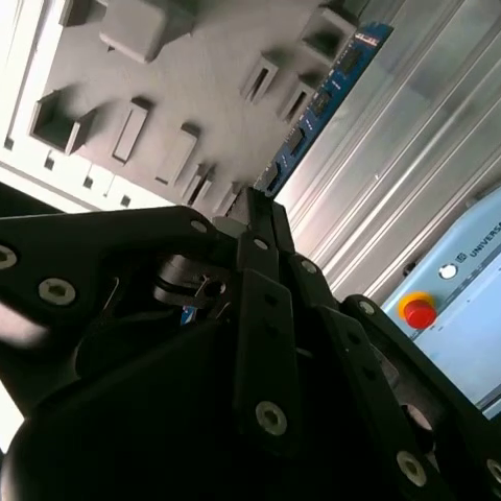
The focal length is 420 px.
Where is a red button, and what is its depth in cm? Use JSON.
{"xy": [421, 313], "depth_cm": 40.1}
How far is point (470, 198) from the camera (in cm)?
39.6
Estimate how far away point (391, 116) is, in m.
0.36
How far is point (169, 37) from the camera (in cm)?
22.7
